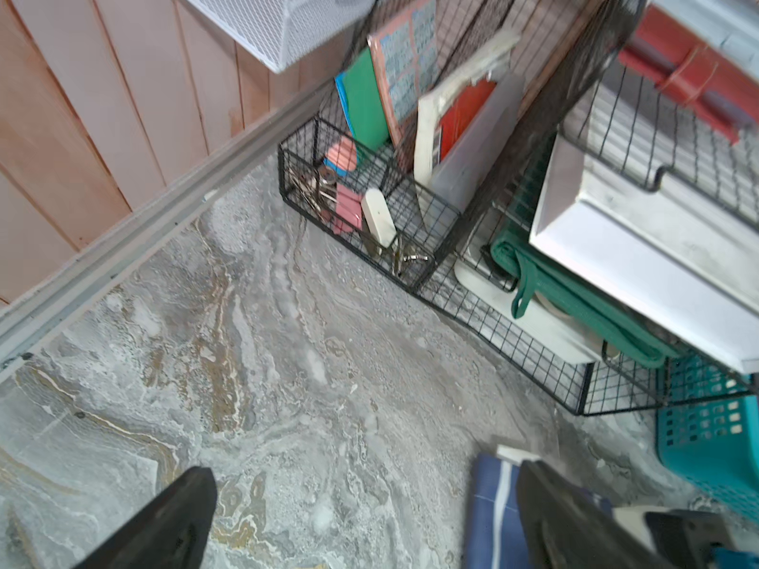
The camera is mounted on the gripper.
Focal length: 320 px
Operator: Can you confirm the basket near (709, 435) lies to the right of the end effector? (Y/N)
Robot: Y
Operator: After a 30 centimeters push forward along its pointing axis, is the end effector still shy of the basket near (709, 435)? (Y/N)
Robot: N
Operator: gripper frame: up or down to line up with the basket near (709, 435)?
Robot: down
